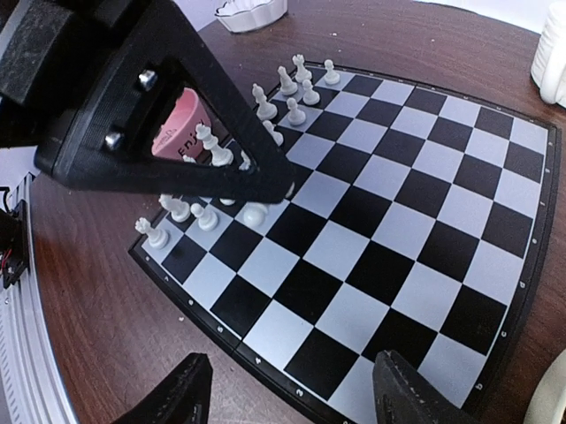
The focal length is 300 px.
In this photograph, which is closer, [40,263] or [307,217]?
[307,217]

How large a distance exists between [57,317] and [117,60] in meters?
0.32

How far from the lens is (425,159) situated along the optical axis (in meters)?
0.20

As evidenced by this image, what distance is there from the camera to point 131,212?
0.29 m

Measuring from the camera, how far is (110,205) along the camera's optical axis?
1.026 feet

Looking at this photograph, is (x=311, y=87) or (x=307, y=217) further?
(x=311, y=87)

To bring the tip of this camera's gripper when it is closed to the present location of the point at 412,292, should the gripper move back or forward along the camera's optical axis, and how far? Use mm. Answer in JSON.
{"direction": "forward", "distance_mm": 64}

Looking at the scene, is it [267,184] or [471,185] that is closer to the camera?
[267,184]

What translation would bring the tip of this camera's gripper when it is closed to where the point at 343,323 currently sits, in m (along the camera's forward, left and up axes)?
(0.067, -0.030, -0.010)

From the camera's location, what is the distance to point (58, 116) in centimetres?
6.9

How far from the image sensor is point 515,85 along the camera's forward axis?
0.766ft

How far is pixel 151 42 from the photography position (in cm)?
7.3

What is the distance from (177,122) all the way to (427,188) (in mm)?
278

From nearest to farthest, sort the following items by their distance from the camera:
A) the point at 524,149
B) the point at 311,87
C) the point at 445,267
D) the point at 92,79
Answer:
the point at 92,79 → the point at 445,267 → the point at 524,149 → the point at 311,87

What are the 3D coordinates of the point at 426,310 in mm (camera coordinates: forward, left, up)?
(148, -77, -56)

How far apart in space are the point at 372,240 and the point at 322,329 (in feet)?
0.20

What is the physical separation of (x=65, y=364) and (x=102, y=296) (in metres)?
0.09

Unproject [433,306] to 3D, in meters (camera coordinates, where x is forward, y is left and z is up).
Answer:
(0.147, -0.081, -0.054)

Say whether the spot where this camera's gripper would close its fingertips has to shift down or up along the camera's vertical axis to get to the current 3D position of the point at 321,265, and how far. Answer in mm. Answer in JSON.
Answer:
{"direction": "up", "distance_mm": 20}

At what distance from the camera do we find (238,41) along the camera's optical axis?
457 mm

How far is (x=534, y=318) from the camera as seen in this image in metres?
0.13

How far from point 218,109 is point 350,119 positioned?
175mm

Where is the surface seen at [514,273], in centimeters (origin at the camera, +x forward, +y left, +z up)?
(13.9, -13.4, -3.8)

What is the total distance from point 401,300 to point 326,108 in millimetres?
179

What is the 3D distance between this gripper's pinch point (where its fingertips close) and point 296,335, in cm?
7.4

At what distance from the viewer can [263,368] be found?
0.16m

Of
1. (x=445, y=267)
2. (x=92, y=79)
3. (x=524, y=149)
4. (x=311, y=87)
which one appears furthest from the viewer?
(x=311, y=87)
